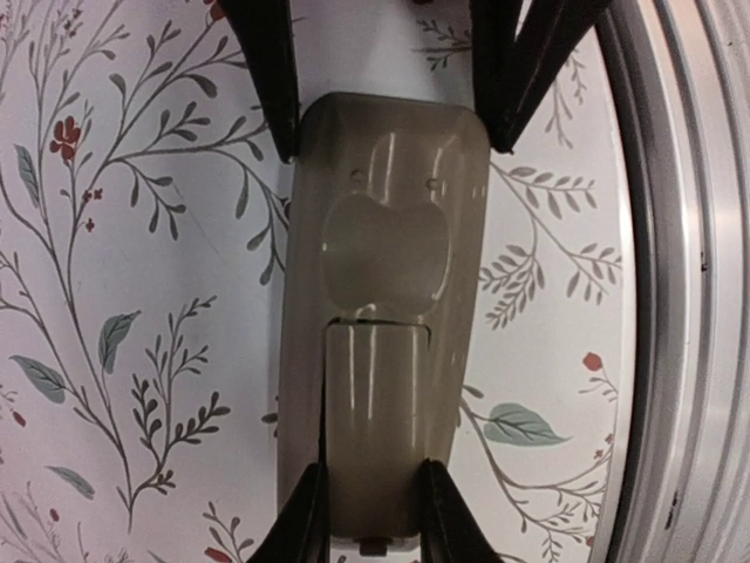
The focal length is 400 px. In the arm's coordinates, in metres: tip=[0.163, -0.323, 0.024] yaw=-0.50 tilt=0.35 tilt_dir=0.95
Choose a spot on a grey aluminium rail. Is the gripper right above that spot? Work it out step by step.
Grey aluminium rail: at (687, 293)
Spot straight below the gripper: (373, 478)
Error right in the image ≈ 0.118 m
Error up in the image ≈ 0.043 m
Image right, in the arm's axes = (cos(yaw), sin(yaw)) = (cos(-0.50), sin(-0.50)) = (0.878, -0.479)
Image up, in the arm's axes = (-sin(yaw), cos(yaw)) = (0.479, 0.878)
Move = error right × image right + error up × image up = 0.118 × (0.878, -0.479) + 0.043 × (0.479, 0.878) = (0.124, -0.019) m
Target = tip + move = (0.163, -0.323) + (0.124, -0.019) = (0.287, -0.342) m
Distance to move = √(0.124² + (-0.019)²) = 0.125 m
Lined up (within 0.02 m)? 0.125 ≥ 0.02, so no
